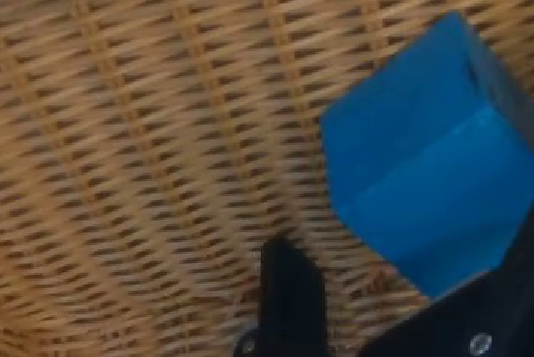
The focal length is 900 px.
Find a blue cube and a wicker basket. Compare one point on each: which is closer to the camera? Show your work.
Blue cube: pixel (440, 148), depth ≈ 22.1 cm
Wicker basket: pixel (82, 99), depth ≈ 26.9 cm
Compare the depths: 22.1 < 26.9
Answer: blue cube
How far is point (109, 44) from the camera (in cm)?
25.8
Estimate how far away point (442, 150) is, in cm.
22.1
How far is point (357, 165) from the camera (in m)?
0.240
